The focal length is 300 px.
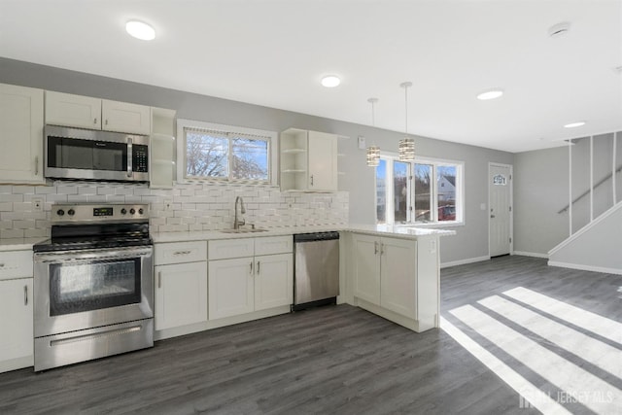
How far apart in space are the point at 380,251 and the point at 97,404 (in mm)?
2593

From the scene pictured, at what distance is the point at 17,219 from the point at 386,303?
3.54 m

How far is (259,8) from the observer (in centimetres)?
198

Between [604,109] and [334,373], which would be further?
[604,109]

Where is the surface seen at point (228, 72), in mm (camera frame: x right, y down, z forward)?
(-797, -1312, 2930)

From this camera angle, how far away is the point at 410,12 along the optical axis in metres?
2.00

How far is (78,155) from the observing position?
2629mm

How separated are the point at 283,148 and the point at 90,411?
313 centimetres

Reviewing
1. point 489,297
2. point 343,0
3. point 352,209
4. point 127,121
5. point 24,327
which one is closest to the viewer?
point 343,0

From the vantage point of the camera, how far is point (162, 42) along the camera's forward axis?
2.39 m

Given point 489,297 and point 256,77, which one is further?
point 489,297

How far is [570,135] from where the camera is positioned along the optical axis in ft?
18.6

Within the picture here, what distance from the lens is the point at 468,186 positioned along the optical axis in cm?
635

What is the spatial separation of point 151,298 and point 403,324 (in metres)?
2.40

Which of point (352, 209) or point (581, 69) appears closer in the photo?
point (581, 69)

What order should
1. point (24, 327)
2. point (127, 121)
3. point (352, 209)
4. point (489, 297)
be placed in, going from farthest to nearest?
point (352, 209) > point (489, 297) > point (127, 121) > point (24, 327)

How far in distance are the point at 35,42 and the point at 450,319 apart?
179 inches

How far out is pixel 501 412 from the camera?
178cm

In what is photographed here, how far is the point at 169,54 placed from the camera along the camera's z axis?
2.59 metres

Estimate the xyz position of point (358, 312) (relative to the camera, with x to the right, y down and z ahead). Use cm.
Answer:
(54, 120, 344)

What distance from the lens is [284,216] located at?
4047 mm

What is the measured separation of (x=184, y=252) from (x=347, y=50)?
2288mm

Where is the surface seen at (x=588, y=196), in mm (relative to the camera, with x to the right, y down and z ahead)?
(5697, -219, 6195)
